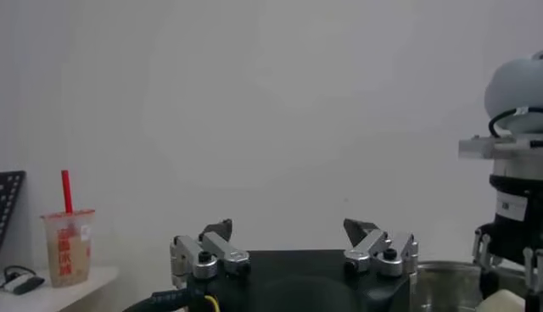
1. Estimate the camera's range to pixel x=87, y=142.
0.678 meters
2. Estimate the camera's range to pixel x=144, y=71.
0.672 meters
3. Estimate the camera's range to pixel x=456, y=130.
0.627 meters
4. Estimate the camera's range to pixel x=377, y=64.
0.639 meters
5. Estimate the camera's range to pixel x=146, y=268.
0.662 meters
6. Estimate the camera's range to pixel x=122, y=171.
0.672 meters
